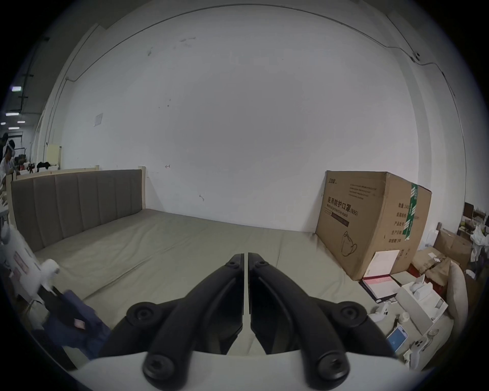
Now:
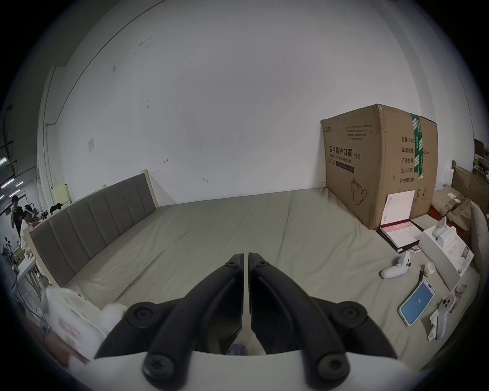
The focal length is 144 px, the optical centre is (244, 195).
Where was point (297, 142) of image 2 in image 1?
[300, 186]
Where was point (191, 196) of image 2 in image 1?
[182, 209]
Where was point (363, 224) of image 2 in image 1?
[347, 274]
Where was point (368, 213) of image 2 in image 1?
[354, 266]
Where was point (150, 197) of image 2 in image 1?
[140, 196]
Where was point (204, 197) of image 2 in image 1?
[195, 214]
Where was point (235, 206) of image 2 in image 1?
[226, 232]
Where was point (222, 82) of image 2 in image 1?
[247, 108]
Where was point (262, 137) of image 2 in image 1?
[269, 172]
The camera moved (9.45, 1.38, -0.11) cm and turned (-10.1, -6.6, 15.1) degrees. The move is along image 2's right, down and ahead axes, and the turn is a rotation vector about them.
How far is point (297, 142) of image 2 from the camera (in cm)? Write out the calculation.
Same point in image 1: (300, 186)
Lens distortion: too large to triangulate
Depth ≈ 93.4 cm
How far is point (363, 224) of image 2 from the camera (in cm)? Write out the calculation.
Same point in image 1: (347, 274)
Lens distortion: too large to triangulate
Depth ≈ 49.4 cm
